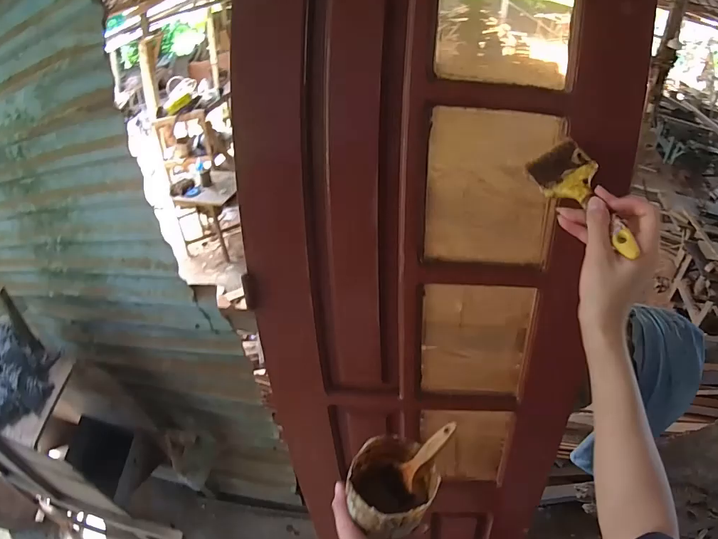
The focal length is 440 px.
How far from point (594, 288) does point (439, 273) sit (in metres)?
0.274

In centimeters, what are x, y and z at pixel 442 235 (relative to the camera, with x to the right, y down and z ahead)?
(11.7, -4.9, 61.0)

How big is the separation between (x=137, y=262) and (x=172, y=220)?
314.6cm

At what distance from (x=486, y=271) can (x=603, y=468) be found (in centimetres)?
32.4

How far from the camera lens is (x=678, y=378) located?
830mm

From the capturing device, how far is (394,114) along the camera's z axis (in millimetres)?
528

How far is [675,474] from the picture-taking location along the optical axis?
3.420ft

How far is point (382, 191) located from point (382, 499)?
0.433 m

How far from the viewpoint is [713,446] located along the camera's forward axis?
3.143 feet

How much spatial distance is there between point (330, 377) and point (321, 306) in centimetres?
14.2

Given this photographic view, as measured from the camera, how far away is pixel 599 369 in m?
0.372

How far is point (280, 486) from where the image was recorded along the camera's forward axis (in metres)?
1.627

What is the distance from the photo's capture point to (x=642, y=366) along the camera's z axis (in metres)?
0.848

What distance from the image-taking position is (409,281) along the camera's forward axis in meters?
0.616

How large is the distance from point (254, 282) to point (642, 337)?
33.10 inches

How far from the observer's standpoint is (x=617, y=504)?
34.5 cm

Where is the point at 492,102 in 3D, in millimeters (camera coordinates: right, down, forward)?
(154, -208, 493)

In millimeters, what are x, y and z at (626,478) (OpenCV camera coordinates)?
(261, 211, 342)
